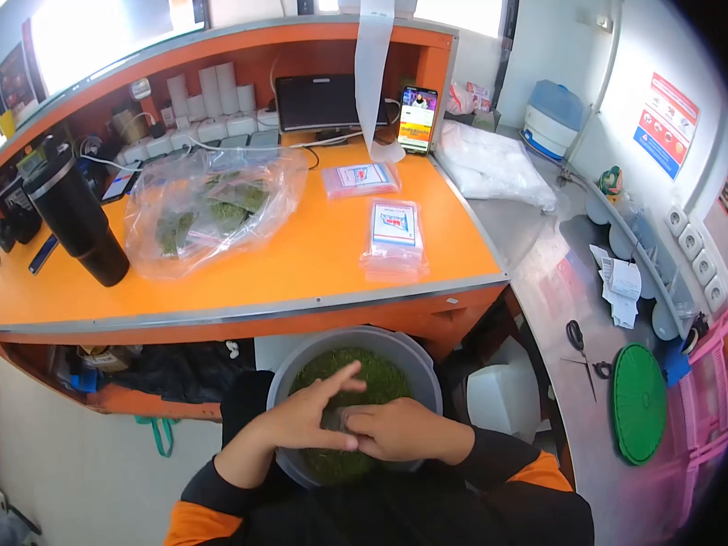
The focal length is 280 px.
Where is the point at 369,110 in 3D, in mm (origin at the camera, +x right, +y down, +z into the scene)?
(20, -319, 484)

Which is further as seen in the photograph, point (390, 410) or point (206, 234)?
point (206, 234)

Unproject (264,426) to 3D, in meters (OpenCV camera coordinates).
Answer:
(-0.104, 0.168, 0.259)

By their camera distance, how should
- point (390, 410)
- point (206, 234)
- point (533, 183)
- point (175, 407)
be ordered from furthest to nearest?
point (175, 407), point (533, 183), point (206, 234), point (390, 410)

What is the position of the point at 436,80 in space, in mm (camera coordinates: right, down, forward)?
(165, -401, 474)

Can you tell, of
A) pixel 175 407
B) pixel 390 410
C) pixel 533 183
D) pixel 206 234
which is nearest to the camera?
pixel 390 410

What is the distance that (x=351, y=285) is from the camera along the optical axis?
362 millimetres

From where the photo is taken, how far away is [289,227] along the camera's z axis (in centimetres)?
41.1

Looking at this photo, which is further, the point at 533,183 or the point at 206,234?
the point at 533,183

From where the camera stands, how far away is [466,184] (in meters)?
0.556

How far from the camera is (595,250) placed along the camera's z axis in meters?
0.515

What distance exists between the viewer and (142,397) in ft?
2.589

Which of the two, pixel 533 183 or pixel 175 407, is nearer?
pixel 533 183

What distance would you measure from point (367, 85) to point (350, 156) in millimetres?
160

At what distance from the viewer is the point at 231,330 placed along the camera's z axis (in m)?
0.369

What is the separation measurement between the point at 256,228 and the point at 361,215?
0.530 ft

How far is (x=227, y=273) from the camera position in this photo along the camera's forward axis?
35.0 centimetres

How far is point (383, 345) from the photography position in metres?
0.461

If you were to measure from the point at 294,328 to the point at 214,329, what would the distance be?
0.412 ft

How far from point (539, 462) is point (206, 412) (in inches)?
41.91

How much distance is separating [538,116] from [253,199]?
1082mm

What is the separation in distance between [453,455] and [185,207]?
1.678ft

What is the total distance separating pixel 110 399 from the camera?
74.1cm
